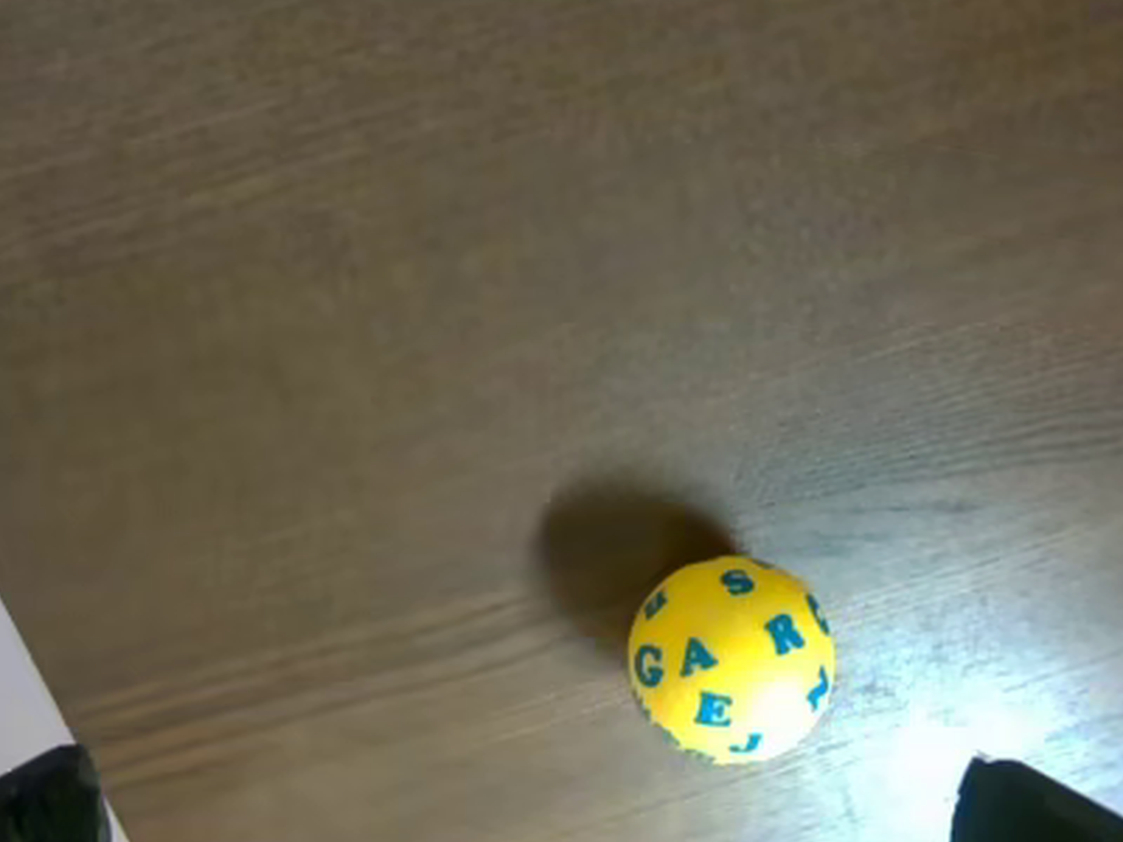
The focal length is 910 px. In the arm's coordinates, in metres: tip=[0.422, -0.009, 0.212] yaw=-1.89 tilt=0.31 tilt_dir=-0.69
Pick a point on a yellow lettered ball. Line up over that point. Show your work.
Yellow lettered ball: at (734, 649)
Spot straight below the gripper: (470, 478)
Gap right in the picture ≈ 0.074 m
Gap up in the picture ≈ -0.043 m
Picture right, in the arm's axes = (cos(yaw), sin(yaw)) = (cos(-1.89), sin(-1.89)) = (-0.314, -0.949)
Picture up, in the arm's axes = (-sin(yaw), cos(yaw)) = (0.949, -0.314)
Move = gap right × picture right + gap up × picture up = 0.074 × (-0.314, -0.949) + (-0.043) × (0.949, -0.314) = (-0.064, -0.057) m
Goal = tip + move = (0.422, -0.009) + (-0.064, -0.057) = (0.358, -0.066) m
Length of the move = √((-0.064)² + (-0.057)²) = 0.086 m
Already lined up (within 0.02 m)? 0.086 ≥ 0.02, so no
